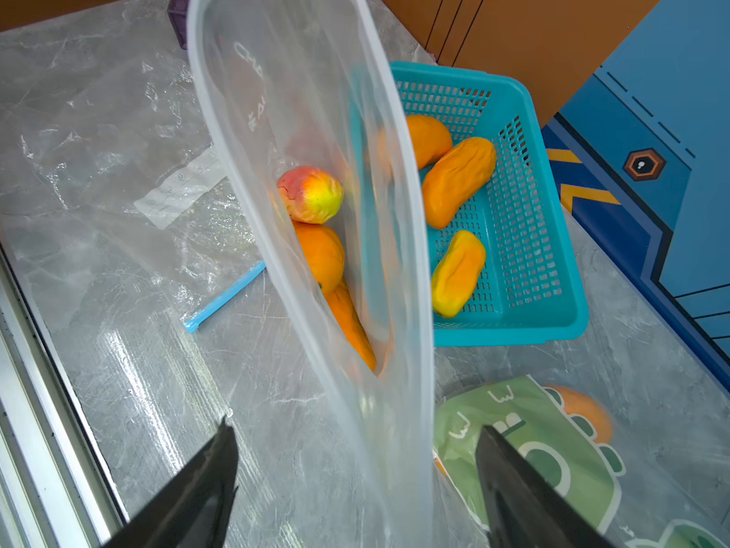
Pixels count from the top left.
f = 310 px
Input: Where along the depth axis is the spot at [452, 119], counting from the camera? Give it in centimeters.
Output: 48 cm
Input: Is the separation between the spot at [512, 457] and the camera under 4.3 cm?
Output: No
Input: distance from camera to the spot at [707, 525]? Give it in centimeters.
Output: 27 cm
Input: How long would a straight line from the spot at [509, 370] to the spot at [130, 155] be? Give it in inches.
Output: 23 in
